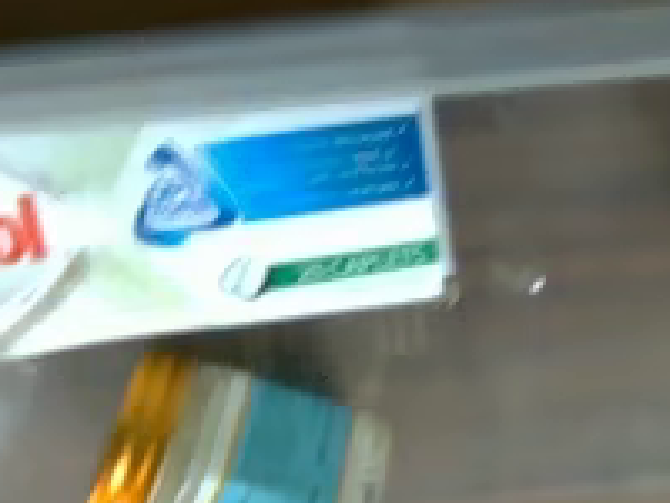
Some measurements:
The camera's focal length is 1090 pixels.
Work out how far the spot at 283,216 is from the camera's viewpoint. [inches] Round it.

8in.

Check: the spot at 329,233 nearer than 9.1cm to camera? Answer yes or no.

No.

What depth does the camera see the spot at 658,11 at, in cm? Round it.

21cm.

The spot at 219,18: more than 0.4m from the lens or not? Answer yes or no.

No.

